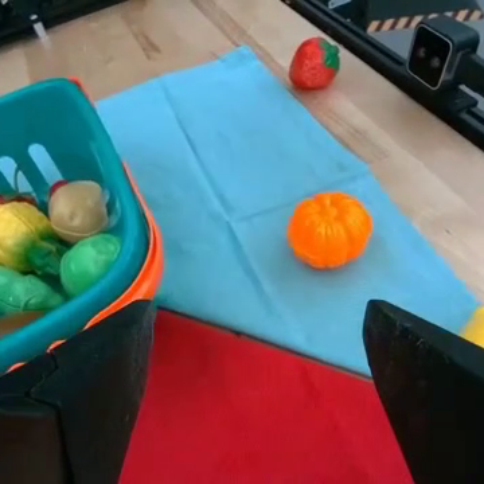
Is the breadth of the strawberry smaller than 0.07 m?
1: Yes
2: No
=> 1: Yes
